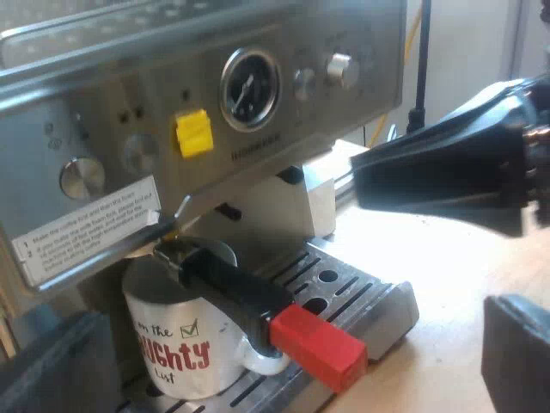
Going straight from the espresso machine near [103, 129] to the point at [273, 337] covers 126 mm.
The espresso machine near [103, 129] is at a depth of 226 mm.
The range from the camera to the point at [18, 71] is 196 mm.
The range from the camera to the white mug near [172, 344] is 356 mm.
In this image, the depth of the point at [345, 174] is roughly 726 mm.
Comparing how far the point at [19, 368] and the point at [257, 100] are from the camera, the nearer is the point at [19, 368].
